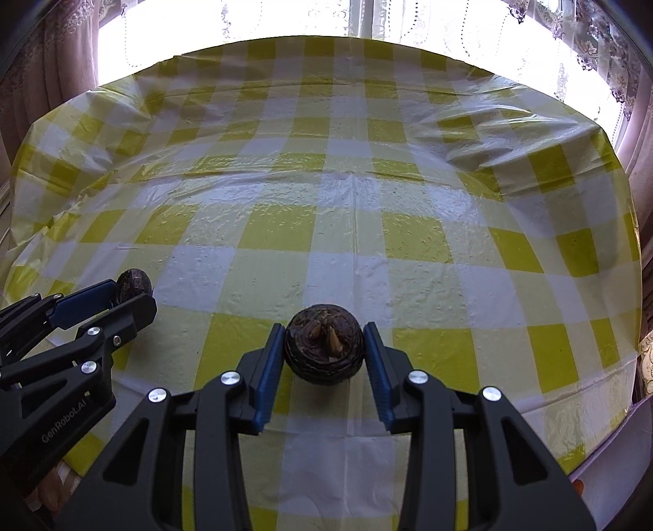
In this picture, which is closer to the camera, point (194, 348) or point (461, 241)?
point (194, 348)

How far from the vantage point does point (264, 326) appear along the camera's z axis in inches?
5.77

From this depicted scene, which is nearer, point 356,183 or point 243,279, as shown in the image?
point 243,279

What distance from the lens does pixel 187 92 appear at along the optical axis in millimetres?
354

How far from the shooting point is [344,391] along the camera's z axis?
123mm

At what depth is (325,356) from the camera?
0.344ft

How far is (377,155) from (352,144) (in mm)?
42

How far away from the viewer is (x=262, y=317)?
5.92 inches

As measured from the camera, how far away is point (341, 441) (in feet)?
0.347

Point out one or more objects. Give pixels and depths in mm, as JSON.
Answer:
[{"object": "yellow-and-white checked plastic cloth", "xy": [350, 228], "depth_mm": 201}]

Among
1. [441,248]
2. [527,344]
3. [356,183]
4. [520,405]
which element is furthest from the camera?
[356,183]

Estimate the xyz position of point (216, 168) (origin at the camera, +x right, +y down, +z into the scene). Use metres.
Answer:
(-0.133, -0.123, 0.269)

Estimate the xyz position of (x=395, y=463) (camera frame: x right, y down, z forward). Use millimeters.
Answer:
(36, 99, 97)

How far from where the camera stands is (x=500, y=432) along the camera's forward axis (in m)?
0.047

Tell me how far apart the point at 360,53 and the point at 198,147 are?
0.346m

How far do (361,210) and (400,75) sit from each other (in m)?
0.357

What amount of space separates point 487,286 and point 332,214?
0.466 feet

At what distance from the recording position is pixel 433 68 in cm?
34.4
